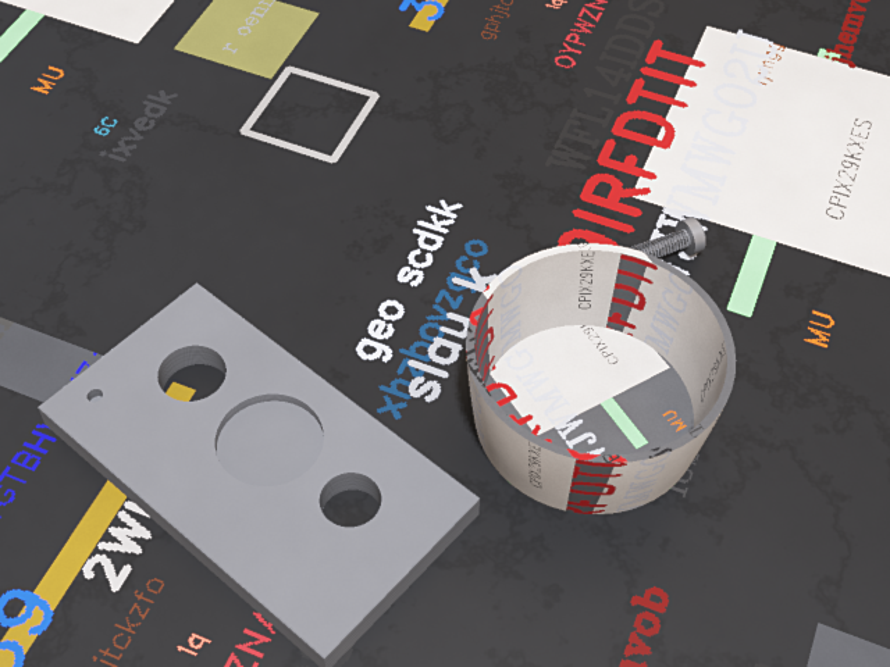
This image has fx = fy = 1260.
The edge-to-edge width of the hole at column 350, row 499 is 0.022 meters.
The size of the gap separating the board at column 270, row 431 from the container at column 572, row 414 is 0.016 meters.
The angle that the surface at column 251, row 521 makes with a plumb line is 90 degrees.
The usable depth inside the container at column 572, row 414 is 0.041 meters.
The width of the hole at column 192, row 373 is 0.025 meters.
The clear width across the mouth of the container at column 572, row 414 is 0.088 meters.
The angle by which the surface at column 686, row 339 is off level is 84 degrees.
